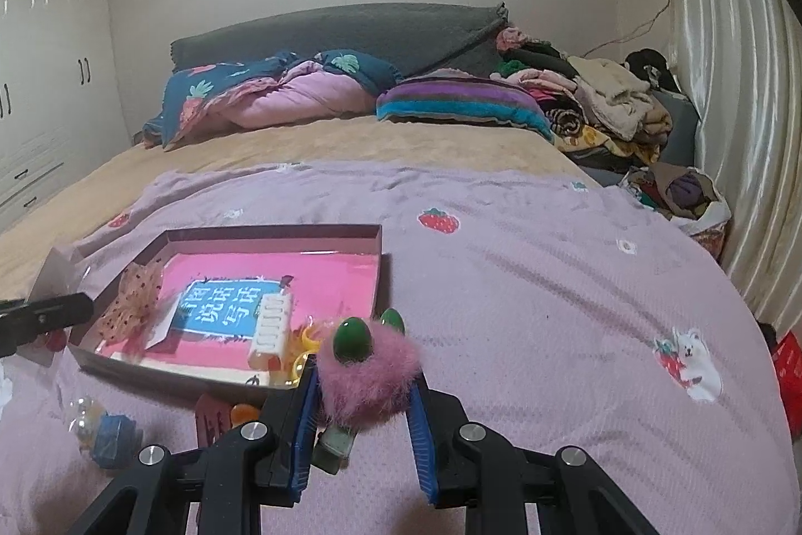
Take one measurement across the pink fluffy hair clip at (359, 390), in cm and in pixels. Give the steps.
True size ≈ 2.6 cm
Edge pixels: (321, 389), (408, 392)
Size in pixels = √((408 − 321)² + (392 − 389)²) = 87 px
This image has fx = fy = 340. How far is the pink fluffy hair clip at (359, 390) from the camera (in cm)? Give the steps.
Distance = focal length × true size ÷ size in pixels = 340 × 2.6 ÷ 87 = 10.2 cm
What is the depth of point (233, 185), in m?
0.608
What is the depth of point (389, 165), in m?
0.642
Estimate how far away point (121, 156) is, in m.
1.293
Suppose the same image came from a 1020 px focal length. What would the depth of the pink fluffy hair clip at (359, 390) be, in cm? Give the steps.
Distance = focal length × true size ÷ size in pixels = 1020 × 2.6 ÷ 87 = 30.5 cm
